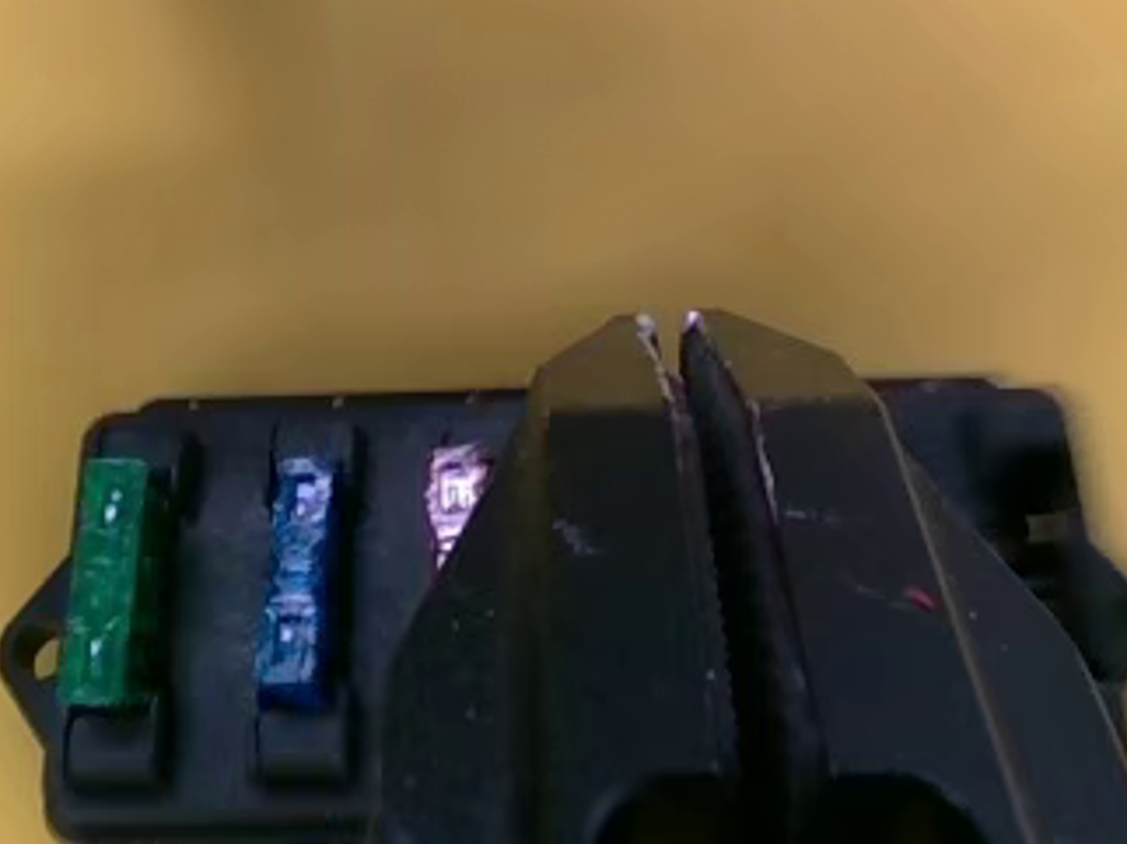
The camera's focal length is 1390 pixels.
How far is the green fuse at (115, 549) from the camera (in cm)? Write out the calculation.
Physical span ≈ 2.1 cm
Edges: (107, 710), (120, 461)
Span in pixels = √((120 − 107)² + (710 − 461)²) = 249 px
Depth = focal length × physical span ÷ span in pixels = 1390 × 2.1 ÷ 249 = 11.7 cm
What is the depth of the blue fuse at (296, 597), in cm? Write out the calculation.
Physical span ≈ 2.1 cm
Edges: (294, 709), (300, 457)
Span in pixels = √((300 − 294)² + (709 − 457)²) = 252 px
Depth = focal length × physical span ÷ span in pixels = 1390 × 2.1 ÷ 252 = 11.6 cm
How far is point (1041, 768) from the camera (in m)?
0.060
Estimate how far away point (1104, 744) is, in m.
0.061
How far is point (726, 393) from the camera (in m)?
0.080
